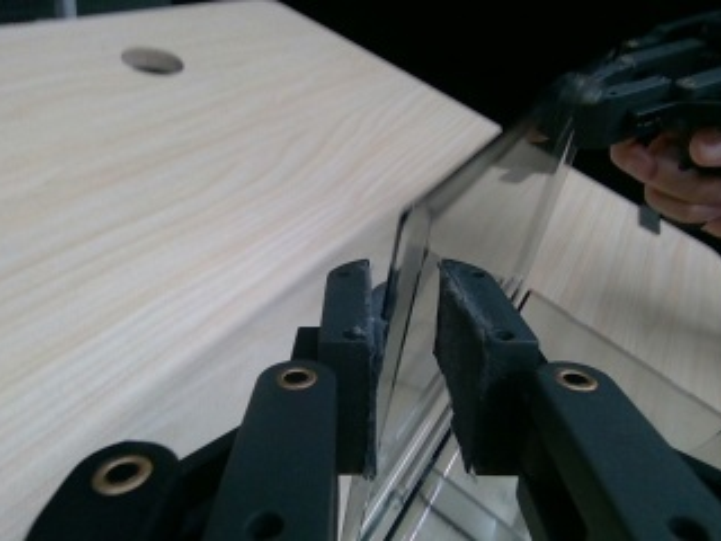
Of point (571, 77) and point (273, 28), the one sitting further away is point (273, 28).
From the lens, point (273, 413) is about six centimetres away.
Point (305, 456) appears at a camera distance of six centimetres.
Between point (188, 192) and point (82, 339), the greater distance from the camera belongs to point (188, 192).
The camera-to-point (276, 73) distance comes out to forty-seven centimetres.
